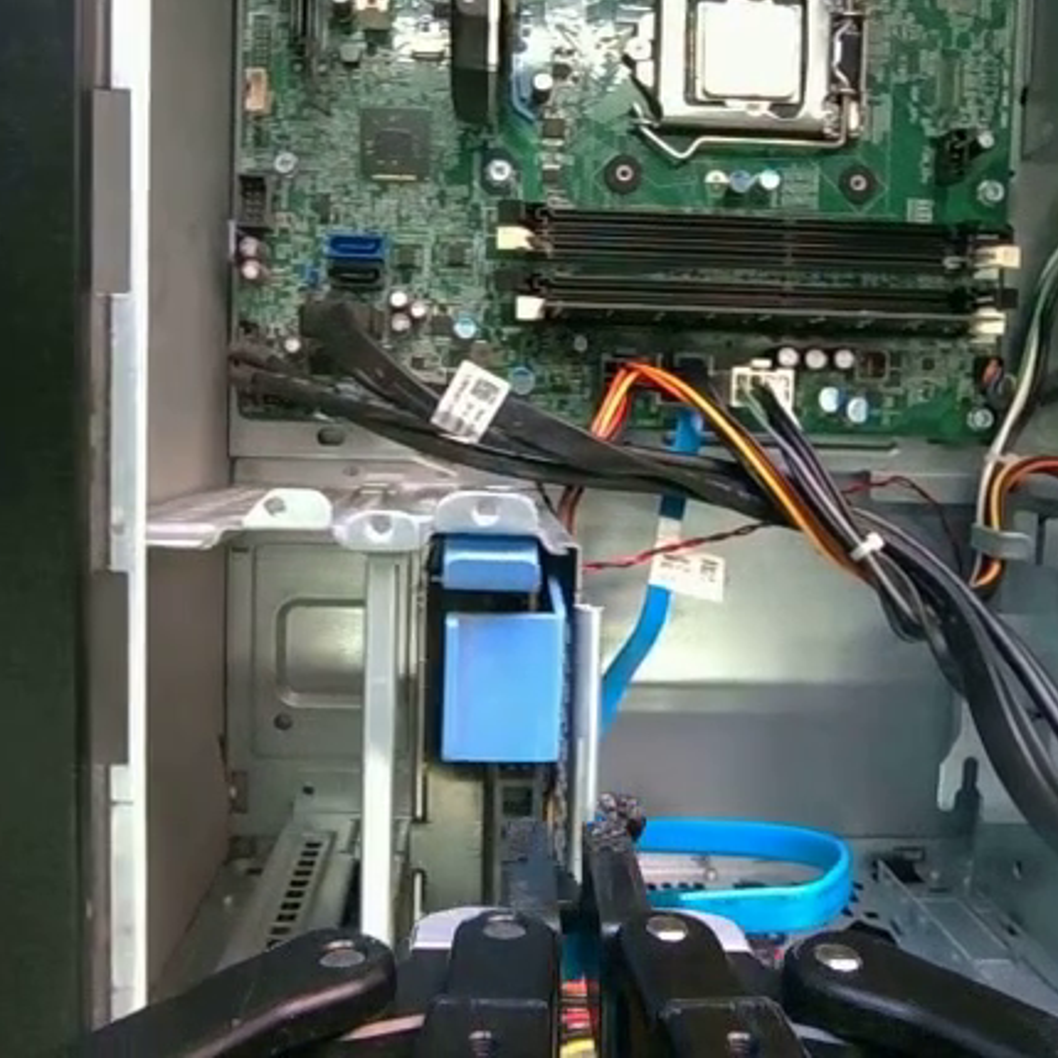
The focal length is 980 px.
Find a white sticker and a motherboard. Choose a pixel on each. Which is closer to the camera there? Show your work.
White sticker: pixel (467, 410), depth ≈ 23.8 cm
Motherboard: pixel (575, 122), depth ≈ 30.4 cm
Comparison: 23.8 < 30.4
Closer to the camera: white sticker
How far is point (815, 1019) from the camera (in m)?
0.105
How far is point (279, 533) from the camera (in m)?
0.171
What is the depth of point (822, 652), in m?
0.336
